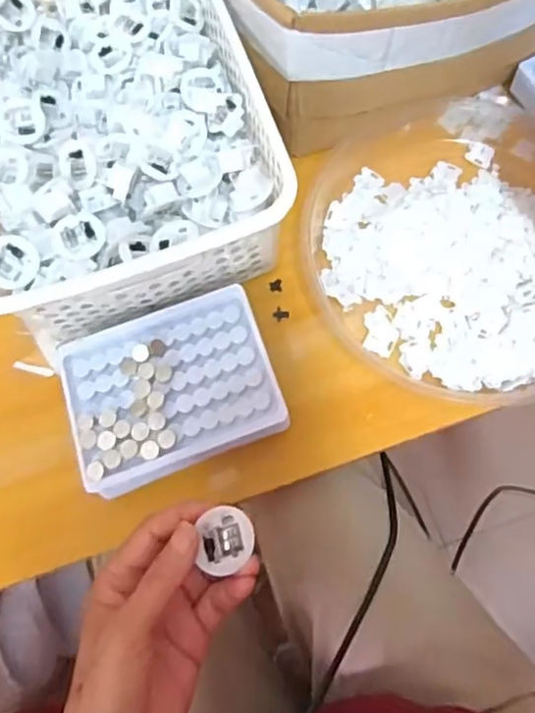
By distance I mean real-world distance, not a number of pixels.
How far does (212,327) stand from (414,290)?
150mm

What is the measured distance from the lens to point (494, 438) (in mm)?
904

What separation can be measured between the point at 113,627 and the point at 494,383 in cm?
27.1

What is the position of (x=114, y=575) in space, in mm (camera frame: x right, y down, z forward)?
(-78, 109, 357)

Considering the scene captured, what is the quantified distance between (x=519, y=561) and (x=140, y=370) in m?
0.669

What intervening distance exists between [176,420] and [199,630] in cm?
11.6

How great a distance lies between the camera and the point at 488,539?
2.926ft

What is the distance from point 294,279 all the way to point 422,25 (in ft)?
0.650

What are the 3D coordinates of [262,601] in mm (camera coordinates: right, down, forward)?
(-3, 179, 520)

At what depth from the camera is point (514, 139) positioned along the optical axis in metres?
0.497

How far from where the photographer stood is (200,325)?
43.3 centimetres

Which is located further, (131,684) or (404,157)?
(404,157)

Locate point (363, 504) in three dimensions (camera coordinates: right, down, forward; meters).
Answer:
(0.067, 0.099, 0.464)

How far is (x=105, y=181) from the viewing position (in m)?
0.417

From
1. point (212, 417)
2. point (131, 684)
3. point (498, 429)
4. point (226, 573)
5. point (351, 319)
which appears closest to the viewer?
point (131, 684)

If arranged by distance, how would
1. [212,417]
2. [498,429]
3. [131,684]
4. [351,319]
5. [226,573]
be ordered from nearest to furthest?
[131,684], [226,573], [212,417], [351,319], [498,429]

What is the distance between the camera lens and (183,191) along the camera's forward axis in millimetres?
421

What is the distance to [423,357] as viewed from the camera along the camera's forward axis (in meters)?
0.449

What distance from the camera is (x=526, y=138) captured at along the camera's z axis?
494mm

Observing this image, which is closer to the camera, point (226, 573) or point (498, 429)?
point (226, 573)

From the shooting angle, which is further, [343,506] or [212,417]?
[343,506]

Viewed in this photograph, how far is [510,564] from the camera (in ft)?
2.901

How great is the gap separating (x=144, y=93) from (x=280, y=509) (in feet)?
1.035
